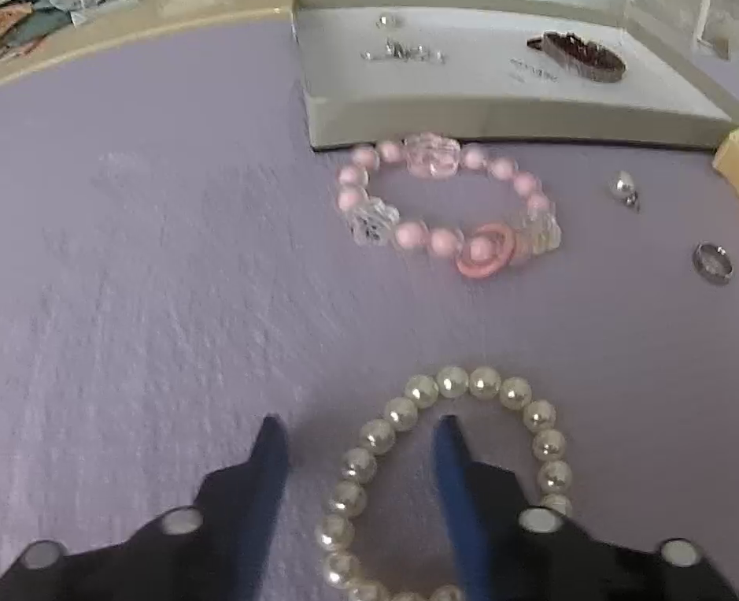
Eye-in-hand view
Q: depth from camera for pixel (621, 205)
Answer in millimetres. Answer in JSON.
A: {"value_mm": 199}
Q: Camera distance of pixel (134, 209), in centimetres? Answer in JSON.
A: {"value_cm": 18.7}
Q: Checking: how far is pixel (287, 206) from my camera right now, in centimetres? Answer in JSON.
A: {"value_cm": 18.8}
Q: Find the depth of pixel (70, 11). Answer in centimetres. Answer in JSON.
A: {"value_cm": 43.0}
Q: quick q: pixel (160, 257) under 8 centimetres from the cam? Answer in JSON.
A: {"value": false}
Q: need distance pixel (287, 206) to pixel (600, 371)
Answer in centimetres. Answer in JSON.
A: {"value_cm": 13.1}
